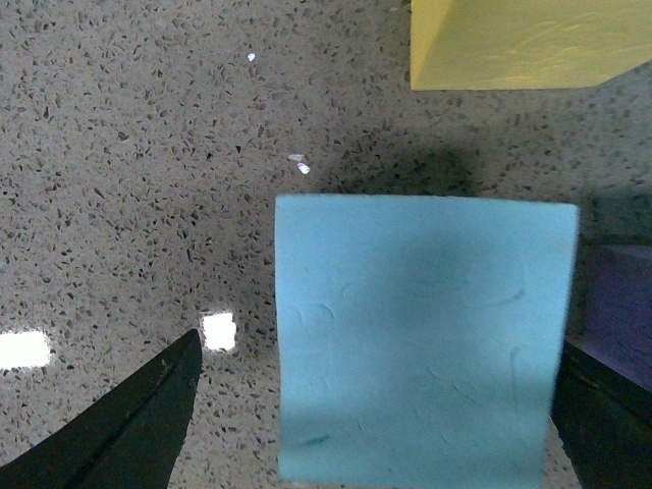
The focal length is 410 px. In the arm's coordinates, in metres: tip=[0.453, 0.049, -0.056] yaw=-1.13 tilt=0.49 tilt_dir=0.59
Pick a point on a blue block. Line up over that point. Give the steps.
Blue block: pixel (423, 336)
Going straight down, the gripper lands at: (358, 340)
Offset right in the picture ≈ 0.012 m
Offset up in the picture ≈ 0.007 m
Picture right, in the arm's axes = (cos(yaw), sin(yaw)) = (cos(-1.13), sin(-1.13)) = (0.427, -0.904)
Picture up, in the arm's axes = (-sin(yaw), cos(yaw)) = (0.904, 0.427)
Move = offset right × picture right + offset up × picture up = 0.012 × (0.427, -0.904) + 0.007 × (0.904, 0.427) = (0.011, -0.008) m
Target = tip + move = (0.453, 0.049) + (0.011, -0.008) = (0.464, 0.041) m
Length of the move = √(0.011² + (-0.008)²) = 0.014 m
Lined up before the move (within 0.02 m)? 0.014 < 0.02, so yes
